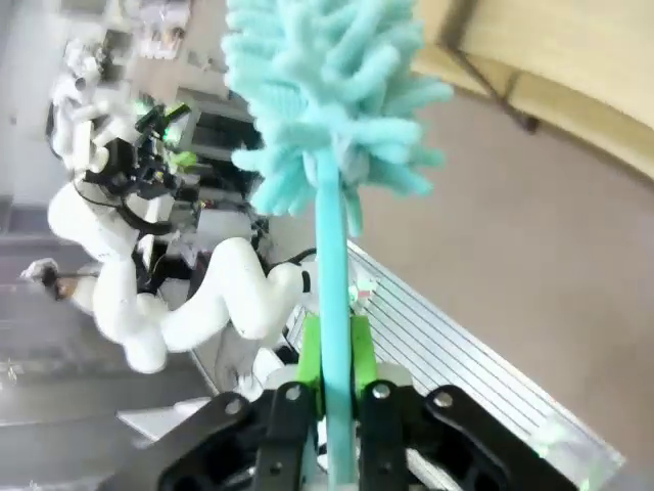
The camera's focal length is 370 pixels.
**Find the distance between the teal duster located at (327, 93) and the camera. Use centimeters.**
11.3 cm.

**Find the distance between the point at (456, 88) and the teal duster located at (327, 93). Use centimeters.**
69.5 cm.

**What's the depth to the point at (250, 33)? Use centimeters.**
12.5 cm.

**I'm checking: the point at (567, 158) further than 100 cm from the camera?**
No.

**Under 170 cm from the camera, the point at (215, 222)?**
No.

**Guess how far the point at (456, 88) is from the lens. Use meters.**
0.685 m.

